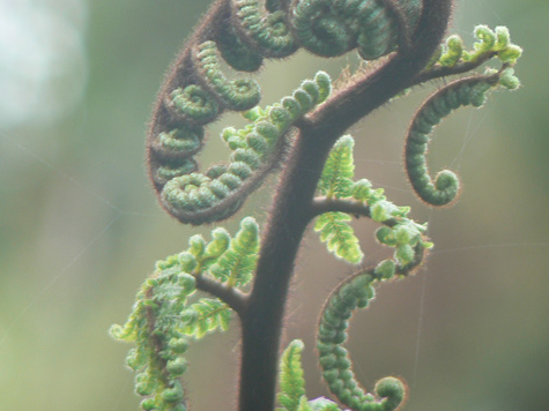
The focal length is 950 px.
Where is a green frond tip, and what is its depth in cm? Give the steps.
Position in the image: (480, 47)
Edge pixels: (439, 54), (519, 46)
Size in pixels = sqrt((519 - 439)^2 + (54 - 46)^2) = 80 px
Physical size: about 2.0 cm
Depth = focal length * physical size / size in pixels = 950 * 2.0 / 80 = 23.8 cm
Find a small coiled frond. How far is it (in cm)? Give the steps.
Position in the image: (240, 164)
Edge pixels: (173, 215), (328, 81)
Size in pixels = sqrt((328 - 173)^2 + (215 - 81)^2) = 205 px
Physical size: about 4.9 cm
Depth = focal length * physical size / size in pixels = 950 * 4.9 / 205 = 22.7 cm
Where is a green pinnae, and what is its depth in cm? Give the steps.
Position in the image: (193, 104)
Edge pixels: (168, 97), (219, 111)
Size in pixels = sqrt((219 - 168)^2 + (111 - 97)^2) = 53 px
Physical size: about 1.3 cm
Depth = focal length * physical size / size in pixels = 950 * 1.3 / 53 = 23.3 cm
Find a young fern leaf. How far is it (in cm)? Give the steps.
Position in the image: (432, 119)
Edge pixels: (414, 189), (475, 75)
Size in pixels = sqrt((475 - 414)^2 + (189 - 75)^2) = 129 px
Physical size: about 3.3 cm
Depth = focal length * physical size / size in pixels = 950 * 3.3 / 129 = 24.3 cm
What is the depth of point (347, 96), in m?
0.23
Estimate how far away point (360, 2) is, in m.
0.22
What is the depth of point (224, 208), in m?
0.23
